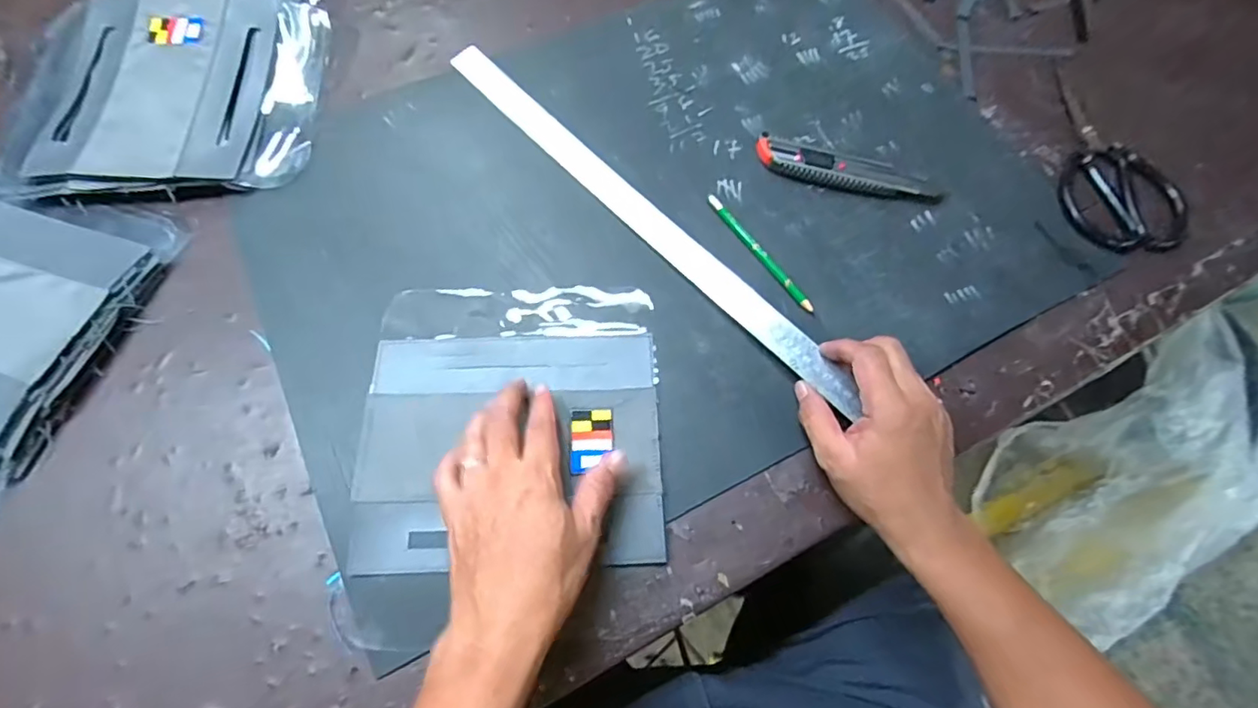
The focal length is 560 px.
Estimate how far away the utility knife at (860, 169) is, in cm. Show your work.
Opposite edges: (756, 149), (943, 196)
Physical span across the view ≈ 17.5 cm
Apparent span = √((943 - 756)² + (196 - 149)²) = 193 px
Depth = focal length · physical span / apparent span = 560 · 17.5 / 193 = 50.8 cm
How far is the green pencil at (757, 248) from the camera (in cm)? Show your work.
Opposite edges: (709, 196), (813, 312)
Physical span across the view ≈ 13.4 cm
Apparent span = √((813 - 709)² + (312 - 196)²) = 156 px
Depth = focal length · physical span / apparent span = 560 · 13.4 / 156 = 48.1 cm
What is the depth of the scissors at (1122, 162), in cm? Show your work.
Opposite edges: (1055, 80), (1187, 215)
Physical span across the view ≈ 17.9 cm
Apparent span = √((1187 - 1055)² + (215 - 80)²) = 189 px
Depth = focal length · physical span / apparent span = 560 · 17.9 / 189 = 53.0 cm
